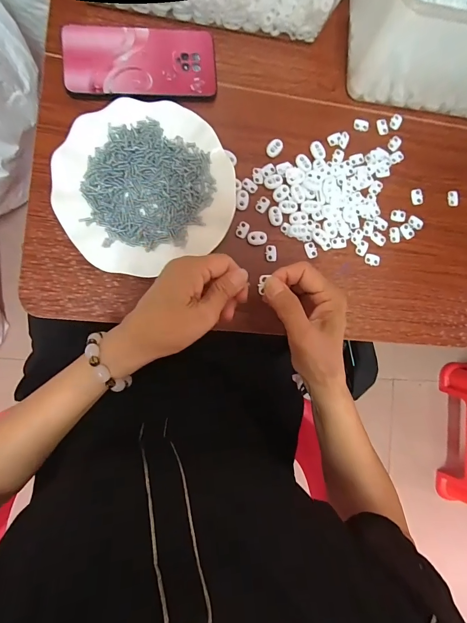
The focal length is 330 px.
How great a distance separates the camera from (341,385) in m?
0.32

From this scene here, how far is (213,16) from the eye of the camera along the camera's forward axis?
0.38 m

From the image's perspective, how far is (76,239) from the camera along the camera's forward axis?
0.34m

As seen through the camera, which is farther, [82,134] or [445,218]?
[445,218]

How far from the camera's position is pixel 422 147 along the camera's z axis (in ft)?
1.39

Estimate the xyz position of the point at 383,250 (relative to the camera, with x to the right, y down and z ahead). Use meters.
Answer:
(0.185, -0.075, 0.408)

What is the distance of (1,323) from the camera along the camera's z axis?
2.588ft

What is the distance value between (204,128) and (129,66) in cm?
11.1

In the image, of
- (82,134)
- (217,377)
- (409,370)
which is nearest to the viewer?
(82,134)

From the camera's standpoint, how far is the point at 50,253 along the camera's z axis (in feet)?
1.19

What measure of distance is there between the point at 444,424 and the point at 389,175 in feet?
2.90

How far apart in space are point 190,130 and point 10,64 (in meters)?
0.43

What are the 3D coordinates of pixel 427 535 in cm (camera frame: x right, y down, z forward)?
(114.6, 131.9, 194.5)

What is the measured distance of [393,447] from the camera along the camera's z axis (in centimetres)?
95.3

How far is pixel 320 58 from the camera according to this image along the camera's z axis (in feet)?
1.35

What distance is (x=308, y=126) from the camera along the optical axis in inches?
15.63

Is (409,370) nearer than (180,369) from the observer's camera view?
No

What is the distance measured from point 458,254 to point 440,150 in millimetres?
136

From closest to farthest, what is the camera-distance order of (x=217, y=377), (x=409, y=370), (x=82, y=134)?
1. (x=82, y=134)
2. (x=217, y=377)
3. (x=409, y=370)

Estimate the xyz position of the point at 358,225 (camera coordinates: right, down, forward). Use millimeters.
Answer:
(153, -105, 403)

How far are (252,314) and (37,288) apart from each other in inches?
9.29

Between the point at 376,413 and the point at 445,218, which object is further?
the point at 376,413

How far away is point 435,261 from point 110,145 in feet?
1.35
